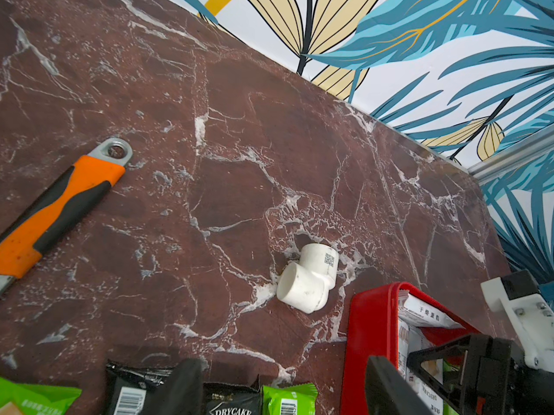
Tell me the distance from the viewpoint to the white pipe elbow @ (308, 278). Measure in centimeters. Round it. 26
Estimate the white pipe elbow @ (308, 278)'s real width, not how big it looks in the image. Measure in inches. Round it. 2
